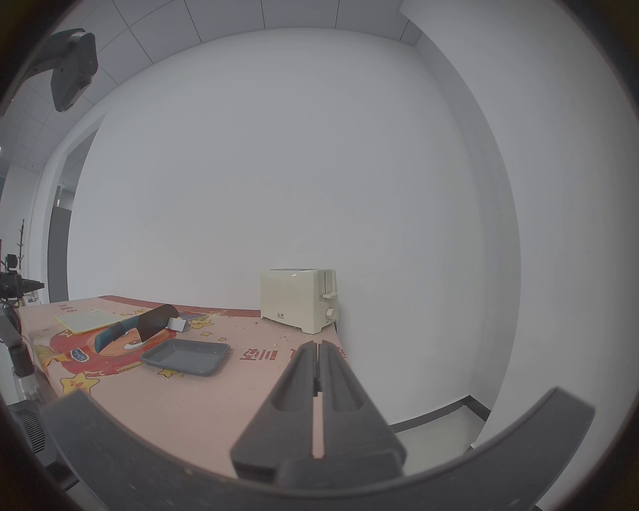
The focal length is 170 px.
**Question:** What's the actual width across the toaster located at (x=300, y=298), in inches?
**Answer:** The toaster located at (x=300, y=298): about 6.0 in.

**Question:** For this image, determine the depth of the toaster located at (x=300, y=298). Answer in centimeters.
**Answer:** Depth: 42.9 cm.

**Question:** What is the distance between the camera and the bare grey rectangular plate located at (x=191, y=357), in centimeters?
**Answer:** 24.6 cm or so.

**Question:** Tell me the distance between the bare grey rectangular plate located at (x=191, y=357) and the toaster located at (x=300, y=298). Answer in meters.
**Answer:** I get 0.274 m.

